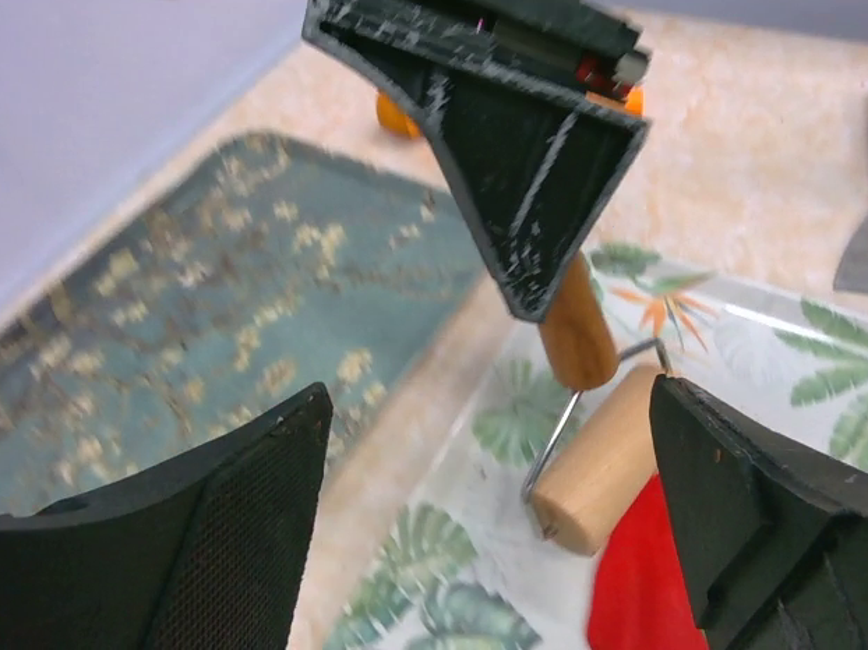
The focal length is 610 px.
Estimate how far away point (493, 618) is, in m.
0.32
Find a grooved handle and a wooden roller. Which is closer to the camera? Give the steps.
Grooved handle: pixel (574, 329), depth ~ 24.1 cm
Wooden roller: pixel (595, 479), depth ~ 26.8 cm
Comparison: 24.1 < 26.8
Closer to the camera: grooved handle
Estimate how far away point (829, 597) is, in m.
0.07
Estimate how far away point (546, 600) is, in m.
0.32
